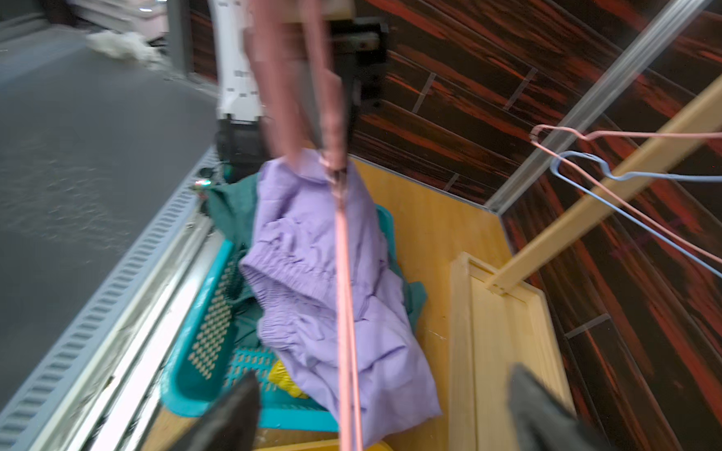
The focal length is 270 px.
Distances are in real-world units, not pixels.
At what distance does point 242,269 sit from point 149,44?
2.543 ft

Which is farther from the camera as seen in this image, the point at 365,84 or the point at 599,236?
the point at 599,236

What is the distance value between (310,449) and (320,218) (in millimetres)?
270

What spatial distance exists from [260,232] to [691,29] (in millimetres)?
930

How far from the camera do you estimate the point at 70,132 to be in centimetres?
53.5

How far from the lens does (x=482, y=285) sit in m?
0.67

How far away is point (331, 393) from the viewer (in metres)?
0.32

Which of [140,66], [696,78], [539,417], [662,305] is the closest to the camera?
[539,417]

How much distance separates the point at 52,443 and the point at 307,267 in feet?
0.98

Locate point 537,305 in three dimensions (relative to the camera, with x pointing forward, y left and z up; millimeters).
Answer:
(648, -436, -183)

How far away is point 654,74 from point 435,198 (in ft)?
1.84

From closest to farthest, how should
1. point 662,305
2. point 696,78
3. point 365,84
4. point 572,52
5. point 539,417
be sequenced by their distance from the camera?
point 539,417 → point 365,84 → point 662,305 → point 696,78 → point 572,52

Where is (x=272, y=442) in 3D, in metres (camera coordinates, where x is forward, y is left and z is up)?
(0.358, 0.112, -0.259)

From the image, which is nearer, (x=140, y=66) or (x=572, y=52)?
(x=572, y=52)

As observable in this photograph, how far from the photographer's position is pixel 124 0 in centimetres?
78.2

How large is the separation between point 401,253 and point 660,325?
48.9 centimetres

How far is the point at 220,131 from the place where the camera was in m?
0.49

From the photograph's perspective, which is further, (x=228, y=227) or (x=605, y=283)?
(x=605, y=283)

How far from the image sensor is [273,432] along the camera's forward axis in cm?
36.3

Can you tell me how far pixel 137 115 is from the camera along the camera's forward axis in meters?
0.62

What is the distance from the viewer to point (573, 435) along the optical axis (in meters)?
0.06

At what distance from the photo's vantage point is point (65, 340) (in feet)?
1.18

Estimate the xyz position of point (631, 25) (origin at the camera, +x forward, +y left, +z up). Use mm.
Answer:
(583, -617, 425)
